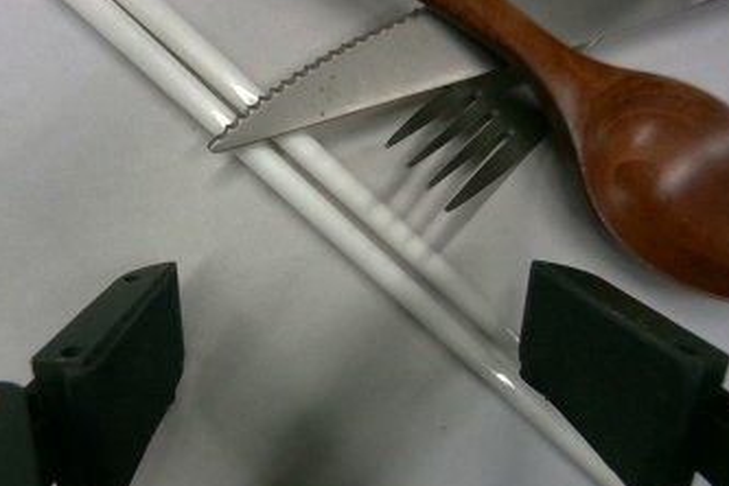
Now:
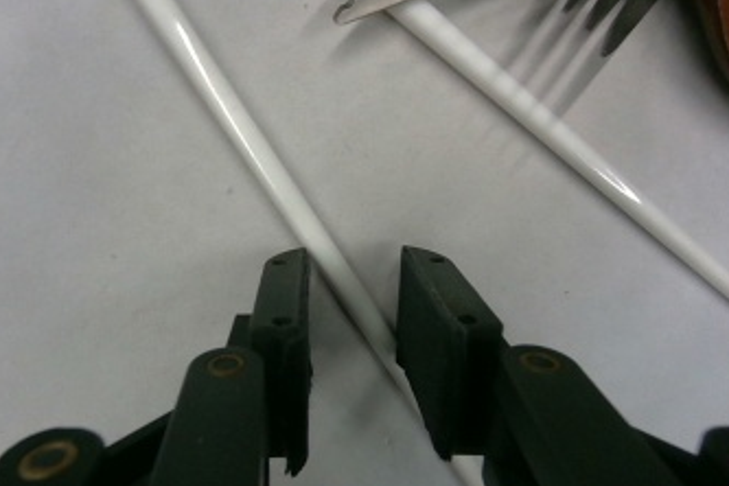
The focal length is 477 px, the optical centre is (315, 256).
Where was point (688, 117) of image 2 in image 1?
[569, 257]
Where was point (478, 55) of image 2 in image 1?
[359, 185]
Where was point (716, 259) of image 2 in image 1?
hidden
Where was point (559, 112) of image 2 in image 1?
[437, 247]
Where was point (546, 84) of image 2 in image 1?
[426, 218]
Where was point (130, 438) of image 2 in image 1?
on the gripper
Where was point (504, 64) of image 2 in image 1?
[383, 196]
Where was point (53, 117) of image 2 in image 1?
out of view
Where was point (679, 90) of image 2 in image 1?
[560, 231]
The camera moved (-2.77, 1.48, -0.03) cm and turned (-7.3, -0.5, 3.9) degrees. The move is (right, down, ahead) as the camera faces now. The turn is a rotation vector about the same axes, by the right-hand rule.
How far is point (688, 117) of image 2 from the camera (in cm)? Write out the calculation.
Match in image 1: (569, 257)
Lens distortion: small
Corrected for the turn = (569, 257) rotated by (7.3, 0.5, -3.9) degrees = (574, 178)
Parallax in x = 574 - 688 = -114 px
Pixels from centre = 574 - 315 = 259 px
Depth = (focal length × move right - pixels from centre × move ahead) / parallax = (477 × (-2.77) - 259 × (-0.03)) / (-114) = (-1321.29 - (-7.77)) / (-114) = -1313.52 / (-114) = 11.5 cm
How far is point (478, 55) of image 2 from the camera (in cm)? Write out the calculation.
Match in image 1: (359, 185)
Lens distortion: small
Corrected for the turn = (359, 185) rotated by (7.3, 0.5, -3.9) degrees = (357, 118)
Parallax in x = 357 - 478 = -121 px
Pixels from centre = 357 - 315 = 42 px
Depth = (focal length × move right - pixels from centre × move ahead) / parallax = (477 × (-2.77) - 42 × (-0.03)) / (-121) = (-1321.29 - (-1.26)) / (-121) = -1320.03 / (-121) = 10.9 cm
